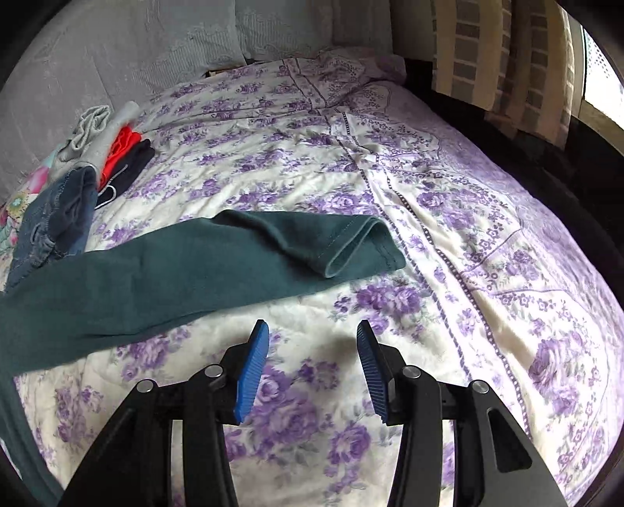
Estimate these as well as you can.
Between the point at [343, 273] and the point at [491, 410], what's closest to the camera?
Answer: The point at [491, 410].
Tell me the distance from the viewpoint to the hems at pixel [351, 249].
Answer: 15.8 centimeters.
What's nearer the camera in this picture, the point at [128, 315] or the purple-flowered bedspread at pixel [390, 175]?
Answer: The point at [128, 315].
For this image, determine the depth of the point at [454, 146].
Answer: 30.8 centimeters.
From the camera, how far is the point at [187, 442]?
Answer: 4.1 centimeters.
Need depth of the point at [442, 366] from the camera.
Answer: 10.8 centimeters.
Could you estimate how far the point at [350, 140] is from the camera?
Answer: 31.7 centimeters.
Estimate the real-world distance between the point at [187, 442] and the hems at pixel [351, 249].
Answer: 14.0 centimeters.
